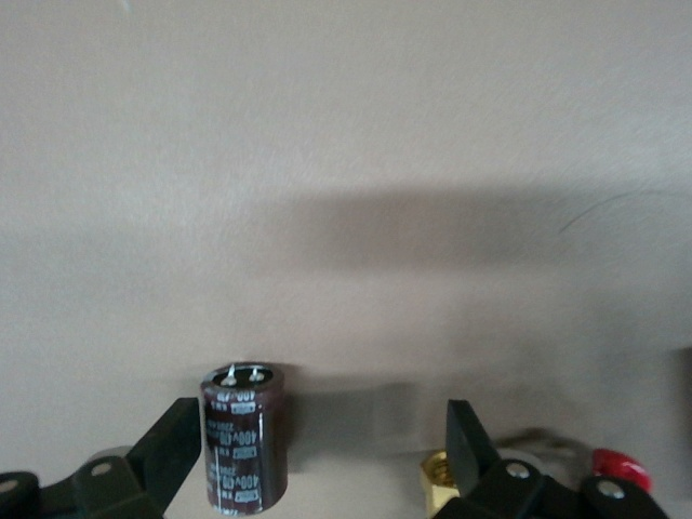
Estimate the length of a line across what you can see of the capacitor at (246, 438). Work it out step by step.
Physical span ~ 2.7 cm
Edge pixels: (203, 440), (282, 437)
Span in the image = sqrt((282 - 203)**2 + (440 - 437)**2) = 79 px
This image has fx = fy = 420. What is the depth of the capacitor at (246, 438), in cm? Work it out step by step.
Distance from the camera = focal length * physical span / span in the image = 420 * 2.7 / 79 = 14.4 cm
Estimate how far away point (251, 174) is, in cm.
15.9
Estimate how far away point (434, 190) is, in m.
0.15
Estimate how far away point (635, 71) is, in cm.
14.5
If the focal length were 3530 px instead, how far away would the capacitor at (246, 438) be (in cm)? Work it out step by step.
Distance from the camera = focal length * physical span / span in the image = 3530 * 2.7 / 79 = 120.6 cm
